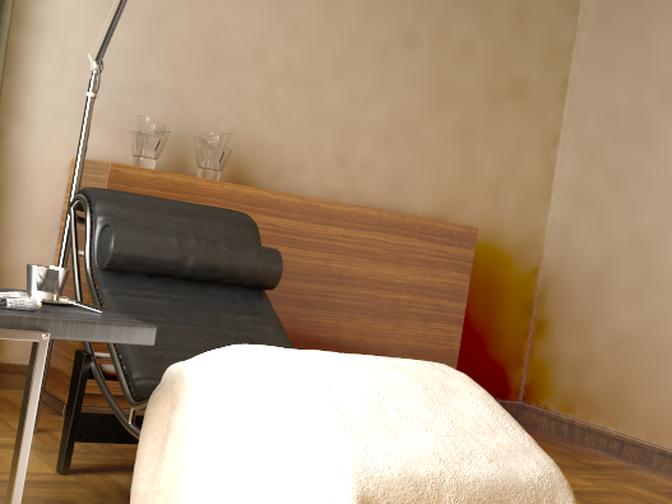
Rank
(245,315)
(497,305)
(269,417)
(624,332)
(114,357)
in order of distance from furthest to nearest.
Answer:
(497,305) → (624,332) → (245,315) → (114,357) → (269,417)

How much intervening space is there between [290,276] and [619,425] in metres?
1.75

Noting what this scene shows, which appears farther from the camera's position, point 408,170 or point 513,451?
point 408,170

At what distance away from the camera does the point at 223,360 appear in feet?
8.03

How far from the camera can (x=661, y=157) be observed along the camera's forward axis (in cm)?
504

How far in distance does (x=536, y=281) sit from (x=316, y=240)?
1.62 m

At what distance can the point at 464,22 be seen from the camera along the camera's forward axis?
523 centimetres

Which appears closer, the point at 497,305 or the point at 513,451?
the point at 513,451

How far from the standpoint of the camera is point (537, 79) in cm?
549

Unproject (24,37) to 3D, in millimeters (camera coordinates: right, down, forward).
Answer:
(-1162, -800, 4166)

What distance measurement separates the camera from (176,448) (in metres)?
2.57

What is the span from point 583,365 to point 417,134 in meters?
1.33

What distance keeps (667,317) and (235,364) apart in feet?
9.88

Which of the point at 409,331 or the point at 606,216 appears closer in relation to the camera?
the point at 409,331

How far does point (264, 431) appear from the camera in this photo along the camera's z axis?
225cm

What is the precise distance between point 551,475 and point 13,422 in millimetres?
2028

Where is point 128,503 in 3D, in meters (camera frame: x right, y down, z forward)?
(-0.54, 0.65, 2.98)

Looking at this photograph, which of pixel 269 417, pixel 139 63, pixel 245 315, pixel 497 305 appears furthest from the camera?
pixel 497 305

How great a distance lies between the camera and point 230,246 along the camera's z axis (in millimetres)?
3378

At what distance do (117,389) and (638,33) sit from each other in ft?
9.60

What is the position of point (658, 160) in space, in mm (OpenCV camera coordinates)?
(1455, -415, 5056)

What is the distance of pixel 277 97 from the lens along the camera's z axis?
15.6ft

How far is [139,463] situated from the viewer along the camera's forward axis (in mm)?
2649
